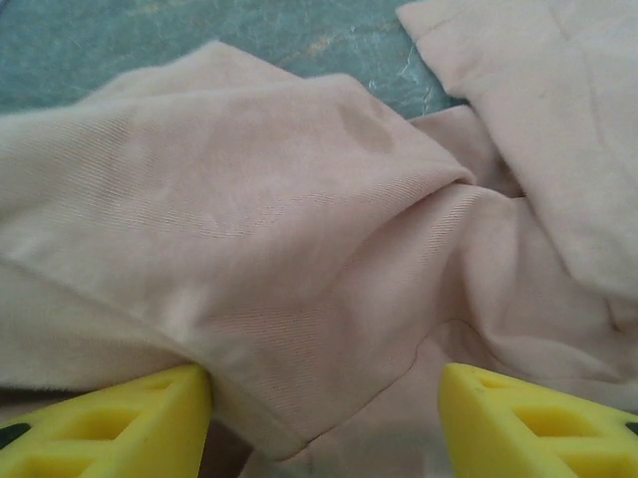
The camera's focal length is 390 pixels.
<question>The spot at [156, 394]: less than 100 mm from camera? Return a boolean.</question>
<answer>true</answer>
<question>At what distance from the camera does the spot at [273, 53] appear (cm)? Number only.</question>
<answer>26.0</answer>
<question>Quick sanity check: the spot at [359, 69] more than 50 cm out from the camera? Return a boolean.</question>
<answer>false</answer>
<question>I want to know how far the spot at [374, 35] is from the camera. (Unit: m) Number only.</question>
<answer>0.241</answer>
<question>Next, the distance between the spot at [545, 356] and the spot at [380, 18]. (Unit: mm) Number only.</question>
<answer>217</answer>
